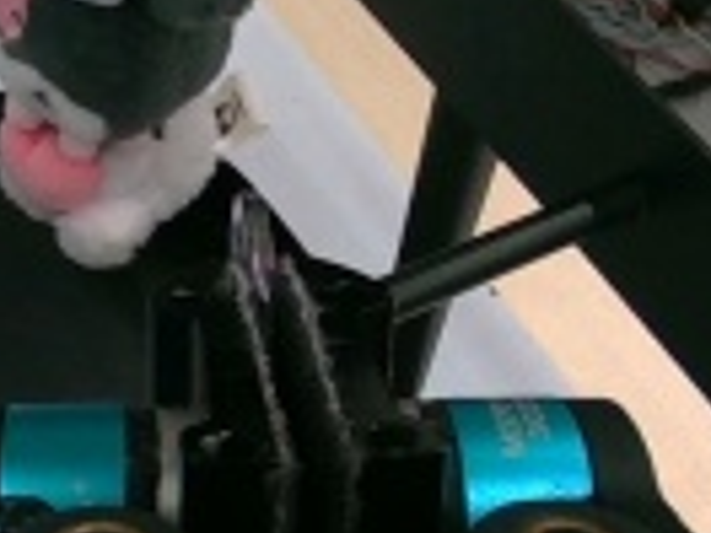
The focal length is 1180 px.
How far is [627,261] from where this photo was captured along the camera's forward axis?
0.144 metres

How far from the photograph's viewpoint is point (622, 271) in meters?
0.146

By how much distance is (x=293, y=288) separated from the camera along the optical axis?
10.5 cm

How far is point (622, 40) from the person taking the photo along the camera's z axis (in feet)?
4.391

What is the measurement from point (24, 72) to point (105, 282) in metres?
0.097

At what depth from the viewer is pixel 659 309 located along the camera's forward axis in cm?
14.2

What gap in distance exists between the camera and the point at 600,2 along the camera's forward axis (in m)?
1.362

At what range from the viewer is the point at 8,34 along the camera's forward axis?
0.789 ft

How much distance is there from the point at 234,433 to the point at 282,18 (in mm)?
330

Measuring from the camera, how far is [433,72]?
16.1 centimetres

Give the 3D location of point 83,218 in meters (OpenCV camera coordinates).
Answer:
(-0.067, -0.012, 0.283)

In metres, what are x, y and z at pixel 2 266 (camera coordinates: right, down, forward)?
(-0.102, 0.000, 0.328)

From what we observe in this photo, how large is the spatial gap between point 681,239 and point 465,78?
0.036 m

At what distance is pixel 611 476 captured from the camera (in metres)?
0.087

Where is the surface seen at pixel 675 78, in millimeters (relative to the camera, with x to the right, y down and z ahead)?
(325, -196, 1314)

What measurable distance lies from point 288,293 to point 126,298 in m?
0.232
